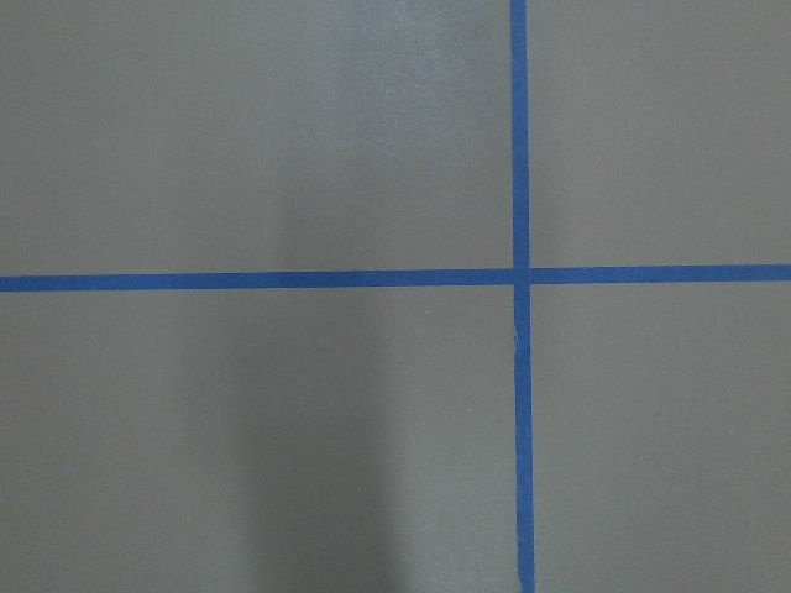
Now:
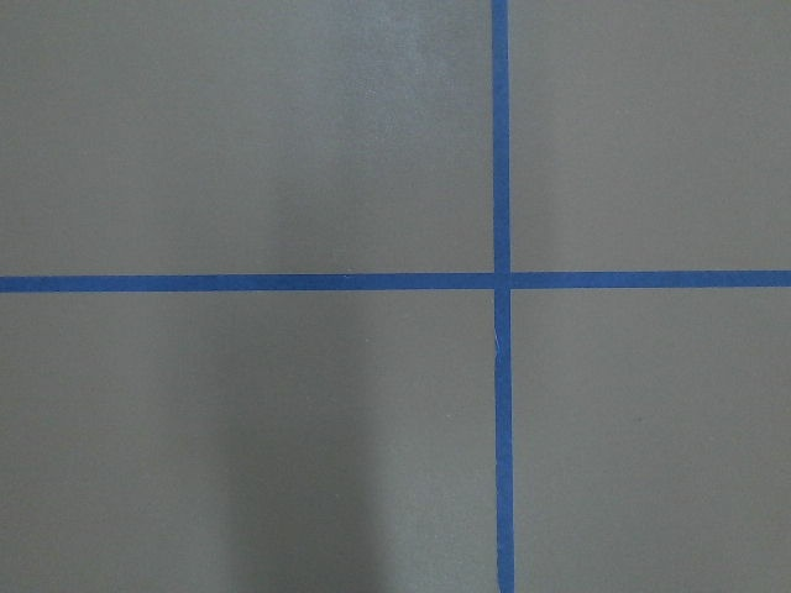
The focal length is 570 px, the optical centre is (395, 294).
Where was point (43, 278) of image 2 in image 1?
[71, 276]
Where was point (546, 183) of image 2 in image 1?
[565, 179]
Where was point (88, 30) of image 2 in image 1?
[113, 32]
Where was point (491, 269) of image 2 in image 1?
[510, 265]
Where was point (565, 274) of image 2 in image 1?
[584, 270]
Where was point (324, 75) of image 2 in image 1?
[344, 75]
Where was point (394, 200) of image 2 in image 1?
[414, 197]
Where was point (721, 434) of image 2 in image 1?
[741, 428]
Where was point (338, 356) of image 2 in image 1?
[359, 351]
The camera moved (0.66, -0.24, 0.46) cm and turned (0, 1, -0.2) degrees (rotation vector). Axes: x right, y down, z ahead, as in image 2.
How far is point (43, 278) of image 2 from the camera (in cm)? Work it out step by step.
Match in image 1: (71, 276)
Lens distortion: small
With the camera's turn undone = (71, 276) rotated by (0, -1, 0.2) degrees = (58, 275)
Disparity in x = 58 − 43 = 15 px
Pixels from centre = 58 − 395 = -337 px
Depth = (focal length × move right − pixels from centre × move ahead) / disparity = (570 × 0.66 − (-337) × 0.46) / 15 = (376.2 − (-155.02)) / 15 = 531.22 / 15 = 35.4 cm
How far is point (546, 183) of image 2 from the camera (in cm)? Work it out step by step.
Match in image 1: (565, 179)
Lens distortion: small
With the camera's turn undone = (565, 179) rotated by (0, -1, 0.2) degrees = (555, 180)
Disparity in x = 555 − 546 = 9 px, too small to triangulate
Estimated depth ≈ 35.0 cm
